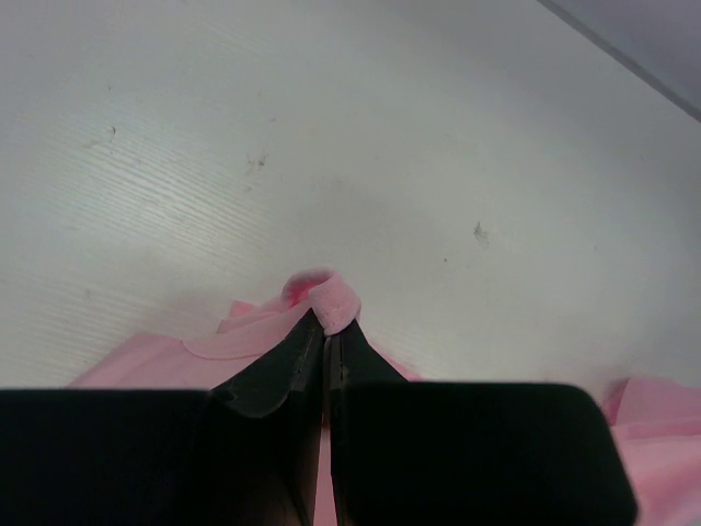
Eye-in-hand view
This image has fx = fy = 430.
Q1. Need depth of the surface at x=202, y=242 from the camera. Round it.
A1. 28cm

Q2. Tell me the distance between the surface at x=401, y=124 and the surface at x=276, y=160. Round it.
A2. 11cm

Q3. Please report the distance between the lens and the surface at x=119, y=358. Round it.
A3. 26cm

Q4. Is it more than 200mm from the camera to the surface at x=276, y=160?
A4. yes

